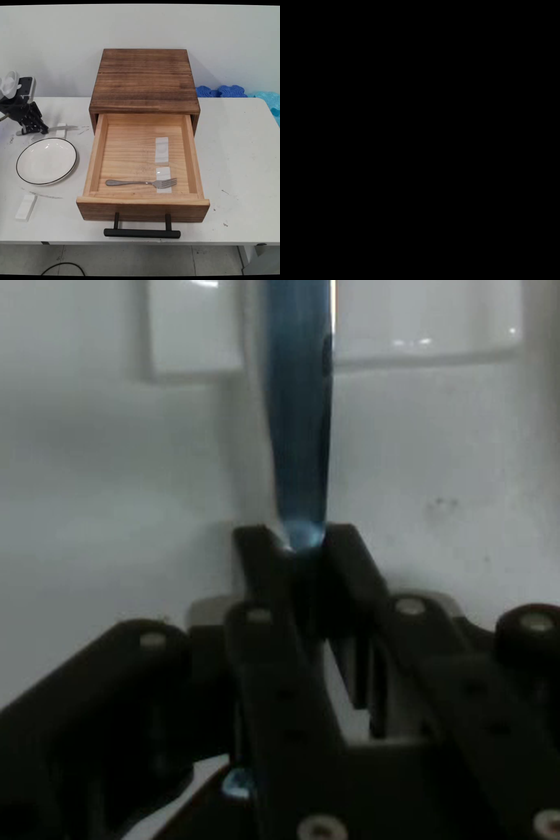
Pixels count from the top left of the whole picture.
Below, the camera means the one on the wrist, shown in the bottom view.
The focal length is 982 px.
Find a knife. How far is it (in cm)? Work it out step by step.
Position in the image: (297, 323)
Endpoints: (262, 314), (332, 314)
Size in the image = 332 − 262 = 70 px
Real size ≈ 1.3 cm
Distance = focal length × real size ÷ size in the image = 982 × 1.3 ÷ 70 = 18.2 cm
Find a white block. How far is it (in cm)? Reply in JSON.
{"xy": [425, 306], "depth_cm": 19.1}
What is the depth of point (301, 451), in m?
0.184
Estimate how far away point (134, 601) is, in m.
0.219
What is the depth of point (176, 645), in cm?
14.2
